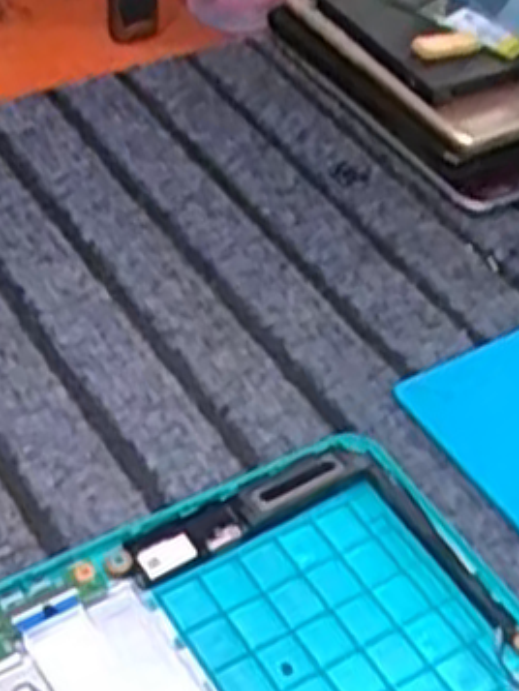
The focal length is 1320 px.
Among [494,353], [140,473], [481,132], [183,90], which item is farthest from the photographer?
[183,90]

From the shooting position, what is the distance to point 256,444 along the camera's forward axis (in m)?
0.45

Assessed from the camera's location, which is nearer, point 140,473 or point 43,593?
point 43,593

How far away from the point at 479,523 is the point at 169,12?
0.36 meters

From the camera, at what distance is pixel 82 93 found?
0.60 m

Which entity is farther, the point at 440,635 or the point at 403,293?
the point at 403,293

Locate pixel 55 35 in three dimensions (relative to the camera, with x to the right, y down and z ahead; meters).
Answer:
(-0.103, -0.157, 0.664)

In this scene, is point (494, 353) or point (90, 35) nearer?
point (494, 353)

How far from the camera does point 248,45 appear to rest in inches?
25.53

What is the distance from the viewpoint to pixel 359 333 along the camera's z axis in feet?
1.63

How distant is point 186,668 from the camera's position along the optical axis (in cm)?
37.8

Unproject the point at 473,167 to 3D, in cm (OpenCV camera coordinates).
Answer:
(9.2, -7.7, 56.1)

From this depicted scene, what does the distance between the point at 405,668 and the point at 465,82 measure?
28.4 cm

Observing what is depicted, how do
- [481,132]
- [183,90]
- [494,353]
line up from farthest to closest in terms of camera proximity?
[183,90]
[481,132]
[494,353]

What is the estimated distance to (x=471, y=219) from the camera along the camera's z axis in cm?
54.9

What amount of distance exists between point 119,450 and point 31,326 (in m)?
0.07

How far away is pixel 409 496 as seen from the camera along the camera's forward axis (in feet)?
1.40

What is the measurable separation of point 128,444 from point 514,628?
5.52 inches

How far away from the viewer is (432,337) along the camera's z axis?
0.49m

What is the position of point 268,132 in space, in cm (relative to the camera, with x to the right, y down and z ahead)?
(0.4, -9.6, 59.2)

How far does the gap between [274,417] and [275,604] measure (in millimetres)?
82

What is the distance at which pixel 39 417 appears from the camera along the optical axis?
0.45 meters

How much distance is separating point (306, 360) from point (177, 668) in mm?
143
